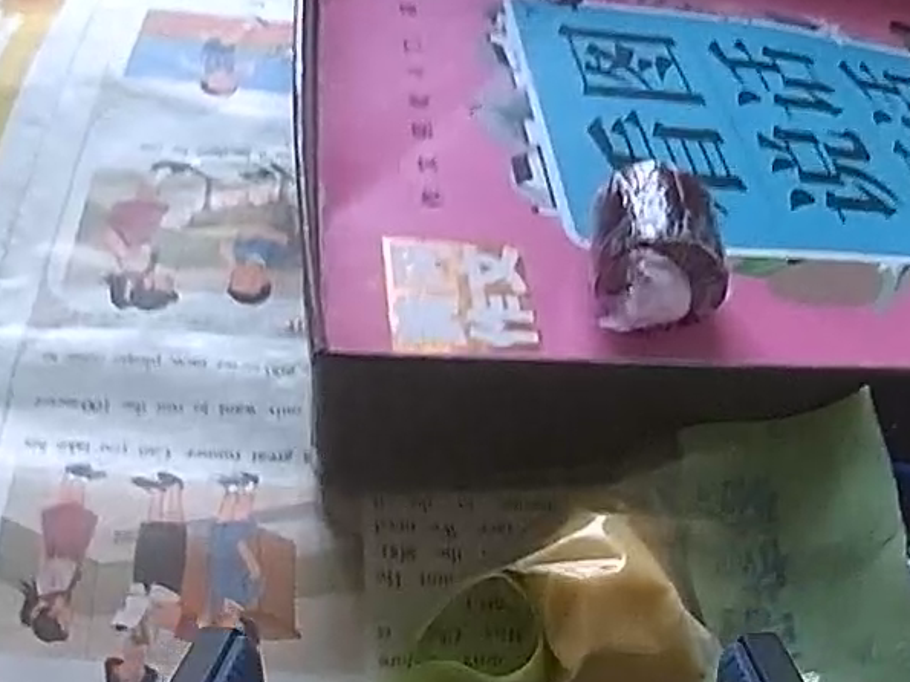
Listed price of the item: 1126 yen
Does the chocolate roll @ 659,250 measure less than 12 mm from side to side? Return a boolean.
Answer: False
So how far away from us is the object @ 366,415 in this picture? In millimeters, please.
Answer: 159 mm.
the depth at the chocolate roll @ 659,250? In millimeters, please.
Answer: 184 mm.
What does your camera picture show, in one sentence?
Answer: It shows a small shiny brown roll-shaped object on a pink cover with Chinese writing, surrounded by illustrated printed pages and crumpled yellow and green material.
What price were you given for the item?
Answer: 1126 yen
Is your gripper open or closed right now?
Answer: My gripper is open.
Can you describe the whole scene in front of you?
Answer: A pink box or thick book with a blue panel and large Chinese characters lies on top of printed pages, with a small shiny brown cylinder resting on it. To the left is an upside-down page with English text and cartoon children. Near the bottom are a shiny yellowish wrapper or strip and a green sheet of paper, with two dark gripper tips at the lower edge.
